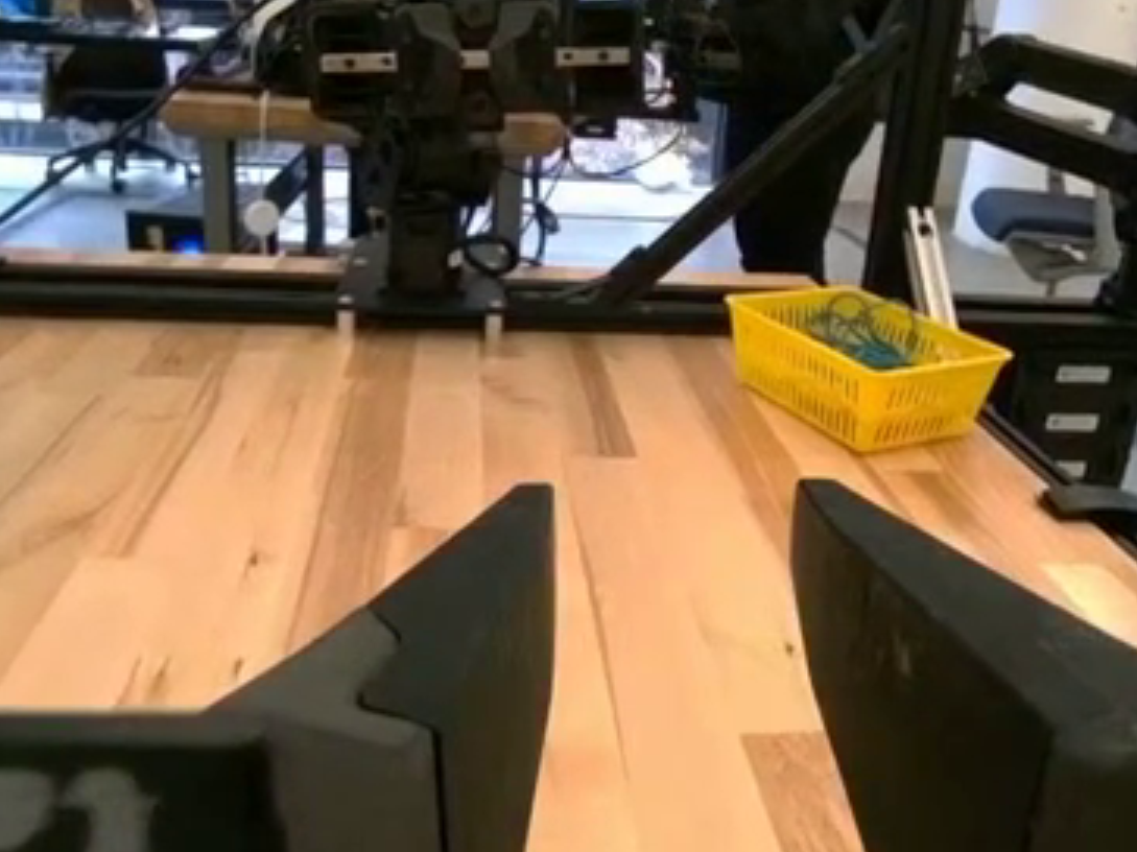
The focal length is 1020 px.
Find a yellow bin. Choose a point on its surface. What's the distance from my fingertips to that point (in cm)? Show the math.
Where the fingertips would meet: pixel (686, 529), depth ≈ 11.0 cm
Yellow bin: pixel (909, 405), depth ≈ 59.0 cm
Forward = object depth - fingertip depth = 59.0 - 11.0 = 48.0 cm
Right of the fingertips ≈ 17.4 cm
Down from the fingertips ≈ 1.2 cm
Distance = sqrt(forward^2 + right^2 + down^2) = sqrt(48.0^2 + 17.4^2 + 1.2^2) = 51.1 cm
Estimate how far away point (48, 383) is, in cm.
61.4
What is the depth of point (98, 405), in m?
0.589
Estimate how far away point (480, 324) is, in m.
0.766
